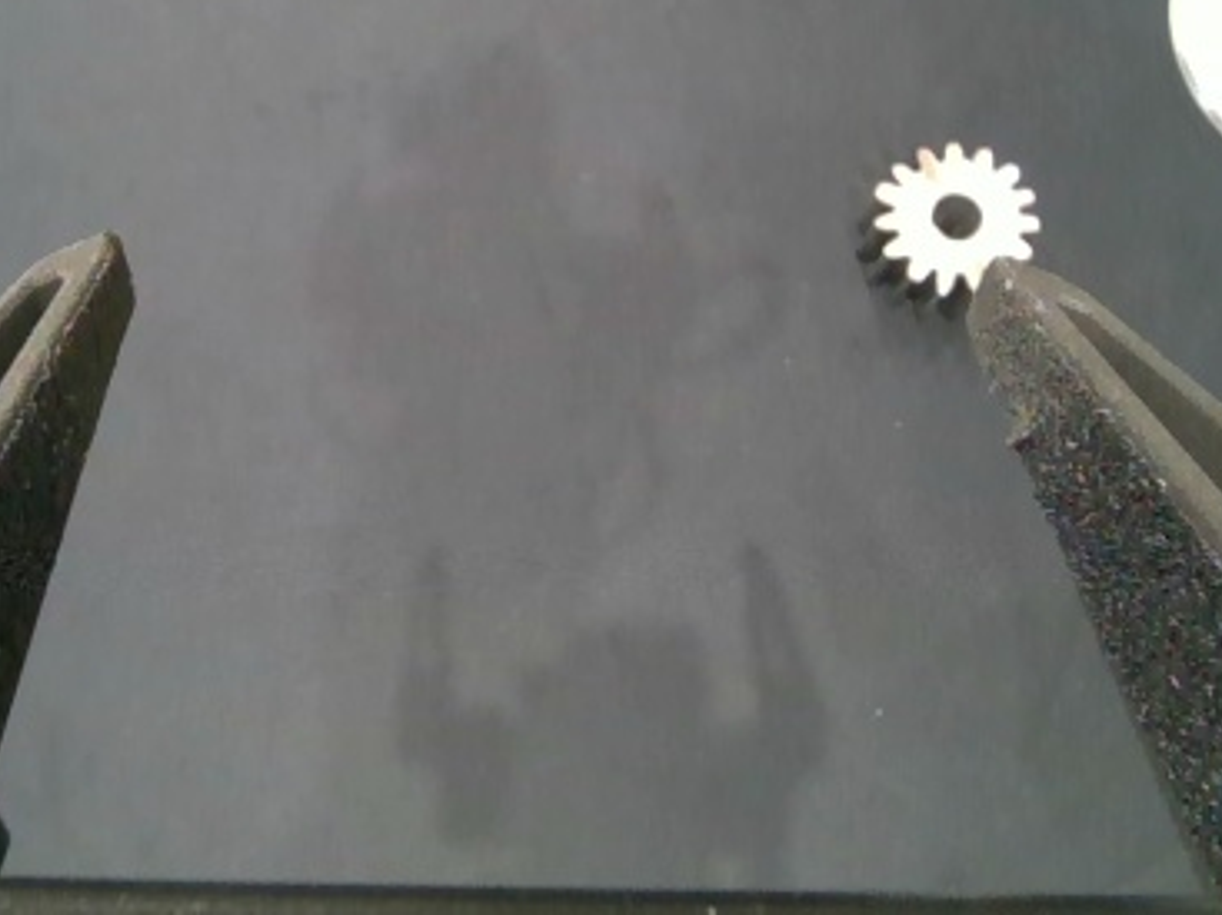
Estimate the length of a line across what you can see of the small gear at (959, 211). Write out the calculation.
Physical span ≈ 4.8 cm
Edge pixels: (882, 252), (1018, 180)
Span in pixels = √((1018 − 882)² + (252 − 180)²) = 154 px
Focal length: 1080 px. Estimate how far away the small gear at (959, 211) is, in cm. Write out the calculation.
Distance from the camera = focal length × physical span ÷ span in pixels = 1080 × 4.8 ÷ 154 = 33.7 cm
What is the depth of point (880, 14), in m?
0.394
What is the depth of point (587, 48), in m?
0.406
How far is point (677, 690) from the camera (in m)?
0.350
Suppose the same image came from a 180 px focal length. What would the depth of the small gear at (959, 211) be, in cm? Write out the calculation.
Distance from the camera = focal length × physical span ÷ span in pixels = 180 × 4.8 ÷ 154 = 5.6 cm
